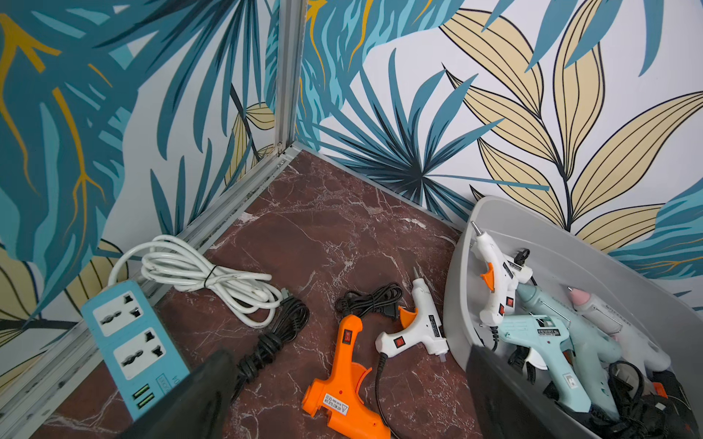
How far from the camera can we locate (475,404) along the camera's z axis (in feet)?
0.303

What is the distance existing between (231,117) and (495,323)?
19.78 inches

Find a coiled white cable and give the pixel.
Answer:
(213, 277)

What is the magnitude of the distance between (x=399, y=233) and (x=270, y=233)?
0.238 metres

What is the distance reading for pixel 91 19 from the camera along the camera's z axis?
0.196 meters

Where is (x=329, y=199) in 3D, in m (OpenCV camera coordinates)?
(-0.041, -0.033, 0.478)

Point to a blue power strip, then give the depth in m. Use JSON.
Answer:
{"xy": [132, 342], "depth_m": 0.249}

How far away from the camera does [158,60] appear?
0.258 meters

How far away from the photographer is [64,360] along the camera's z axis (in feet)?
0.923

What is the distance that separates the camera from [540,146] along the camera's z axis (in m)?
0.411

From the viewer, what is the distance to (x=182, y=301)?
0.309 metres

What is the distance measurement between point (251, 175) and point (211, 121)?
0.149 m

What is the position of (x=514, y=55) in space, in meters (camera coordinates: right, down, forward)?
(0.235, -0.218, 0.353)

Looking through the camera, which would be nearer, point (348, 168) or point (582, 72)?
point (582, 72)

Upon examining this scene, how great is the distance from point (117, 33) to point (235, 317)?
0.295 m

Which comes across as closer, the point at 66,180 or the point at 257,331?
the point at 66,180

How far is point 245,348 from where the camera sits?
300 mm

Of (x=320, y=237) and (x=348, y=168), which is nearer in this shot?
(x=320, y=237)

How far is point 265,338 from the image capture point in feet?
0.940
